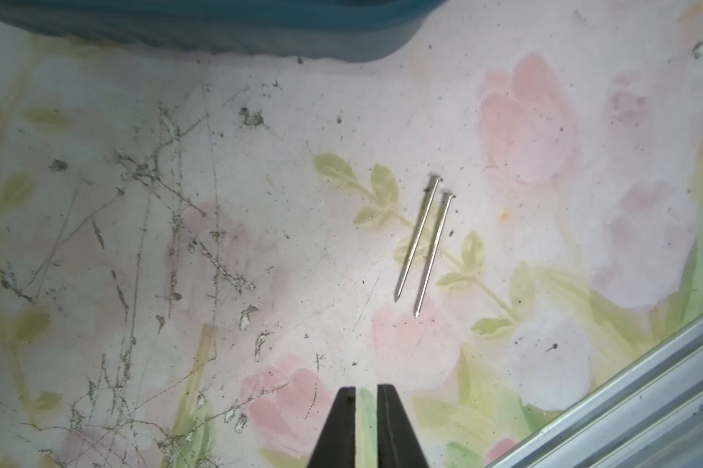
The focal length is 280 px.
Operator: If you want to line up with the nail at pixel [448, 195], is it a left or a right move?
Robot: right
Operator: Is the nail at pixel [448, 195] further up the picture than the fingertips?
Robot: yes
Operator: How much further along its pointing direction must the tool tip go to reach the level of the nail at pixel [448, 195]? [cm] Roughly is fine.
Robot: 10
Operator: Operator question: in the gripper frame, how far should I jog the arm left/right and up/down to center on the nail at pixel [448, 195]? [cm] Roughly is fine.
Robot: 5 to the right, then 4 up
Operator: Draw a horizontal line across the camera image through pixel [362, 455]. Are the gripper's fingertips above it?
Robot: yes
